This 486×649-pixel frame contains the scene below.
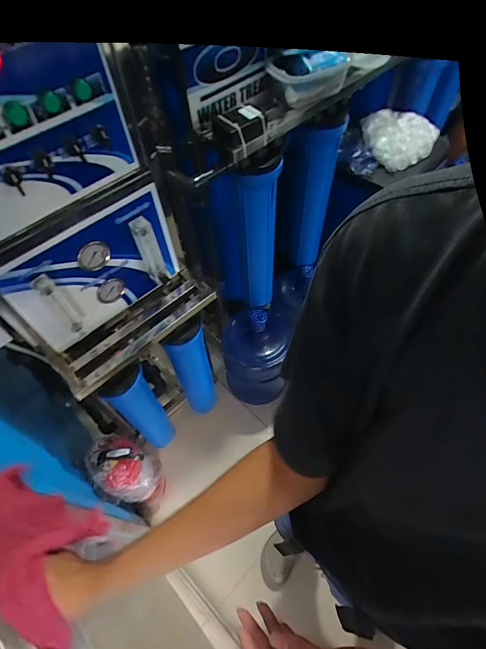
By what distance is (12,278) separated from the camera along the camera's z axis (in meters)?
0.631

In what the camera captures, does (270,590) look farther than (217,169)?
Yes

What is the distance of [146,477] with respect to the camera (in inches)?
42.16

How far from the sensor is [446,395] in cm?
20.9

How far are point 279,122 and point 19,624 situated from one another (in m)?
0.855

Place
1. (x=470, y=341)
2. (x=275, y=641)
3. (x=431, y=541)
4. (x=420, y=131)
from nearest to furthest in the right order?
(x=470, y=341)
(x=431, y=541)
(x=275, y=641)
(x=420, y=131)

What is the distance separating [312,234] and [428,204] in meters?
0.989

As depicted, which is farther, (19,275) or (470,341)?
(19,275)

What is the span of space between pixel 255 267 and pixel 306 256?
24.0 cm

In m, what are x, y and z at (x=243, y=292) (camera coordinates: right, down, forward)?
(0.004, -0.130, 1.465)

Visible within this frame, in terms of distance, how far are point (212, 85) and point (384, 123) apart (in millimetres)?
582

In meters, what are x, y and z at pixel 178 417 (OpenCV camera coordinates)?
(-0.247, 0.357, 1.385)

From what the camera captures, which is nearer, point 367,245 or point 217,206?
point 367,245

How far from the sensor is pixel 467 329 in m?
0.196

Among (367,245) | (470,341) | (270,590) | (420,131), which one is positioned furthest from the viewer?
(270,590)

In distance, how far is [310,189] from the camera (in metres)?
1.019

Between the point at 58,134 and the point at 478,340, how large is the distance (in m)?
0.597

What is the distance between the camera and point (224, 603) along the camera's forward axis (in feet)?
3.623

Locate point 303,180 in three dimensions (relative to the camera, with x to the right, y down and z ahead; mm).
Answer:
(162, -388, 975)

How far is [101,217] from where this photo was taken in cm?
68.9

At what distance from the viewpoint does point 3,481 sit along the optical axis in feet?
1.561

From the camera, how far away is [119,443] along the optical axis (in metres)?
1.016

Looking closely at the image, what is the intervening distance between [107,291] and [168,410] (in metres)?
0.710
